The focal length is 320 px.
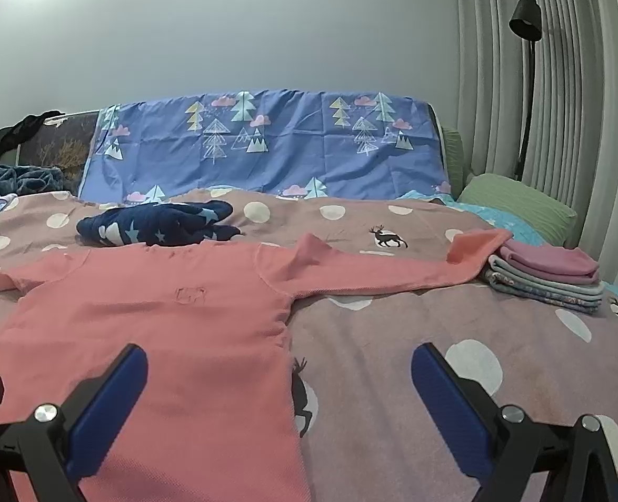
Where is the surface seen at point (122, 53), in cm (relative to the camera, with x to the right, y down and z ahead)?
(-87.9, -97.4, 115.4)

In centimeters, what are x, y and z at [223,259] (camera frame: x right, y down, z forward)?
(-13.0, 1.3, 47.9)

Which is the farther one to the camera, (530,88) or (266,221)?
(530,88)

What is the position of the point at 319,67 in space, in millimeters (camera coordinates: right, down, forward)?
(65, -862, 1344)

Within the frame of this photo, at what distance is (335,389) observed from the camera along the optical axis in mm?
262

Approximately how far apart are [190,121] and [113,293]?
999mm

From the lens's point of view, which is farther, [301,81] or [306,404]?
[301,81]

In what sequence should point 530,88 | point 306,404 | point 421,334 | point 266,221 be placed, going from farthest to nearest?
point 530,88
point 266,221
point 421,334
point 306,404

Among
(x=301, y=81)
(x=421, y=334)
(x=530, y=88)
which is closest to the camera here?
(x=421, y=334)

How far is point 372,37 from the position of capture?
132.1 cm

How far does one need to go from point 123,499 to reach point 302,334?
0.767 feet

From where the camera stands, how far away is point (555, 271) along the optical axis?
36.2cm

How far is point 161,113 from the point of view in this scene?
1.147 metres

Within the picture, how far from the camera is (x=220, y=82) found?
4.251 ft

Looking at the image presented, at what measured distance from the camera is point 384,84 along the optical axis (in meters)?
1.415

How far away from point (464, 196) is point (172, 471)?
4.407 ft

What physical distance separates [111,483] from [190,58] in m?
1.574

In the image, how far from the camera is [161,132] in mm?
1142

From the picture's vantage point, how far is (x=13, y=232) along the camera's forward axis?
0.583 meters

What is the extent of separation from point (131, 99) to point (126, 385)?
1586 millimetres

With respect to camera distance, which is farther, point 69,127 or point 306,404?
point 69,127

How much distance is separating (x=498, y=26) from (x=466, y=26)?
289 mm

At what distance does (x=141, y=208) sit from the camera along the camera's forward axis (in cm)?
61.1
